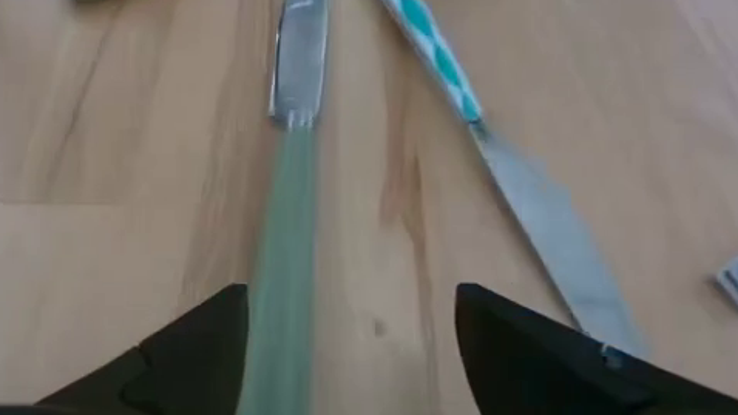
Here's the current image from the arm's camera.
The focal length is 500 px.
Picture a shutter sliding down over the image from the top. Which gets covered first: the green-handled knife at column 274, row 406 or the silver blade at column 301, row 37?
the silver blade

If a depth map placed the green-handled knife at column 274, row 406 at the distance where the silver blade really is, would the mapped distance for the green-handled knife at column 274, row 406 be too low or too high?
too high

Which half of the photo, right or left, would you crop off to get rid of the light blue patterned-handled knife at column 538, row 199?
right

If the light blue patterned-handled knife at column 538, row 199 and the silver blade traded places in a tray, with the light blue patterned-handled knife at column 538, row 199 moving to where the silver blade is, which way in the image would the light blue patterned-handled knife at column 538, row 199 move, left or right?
left

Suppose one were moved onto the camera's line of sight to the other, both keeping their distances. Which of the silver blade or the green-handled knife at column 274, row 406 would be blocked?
the silver blade

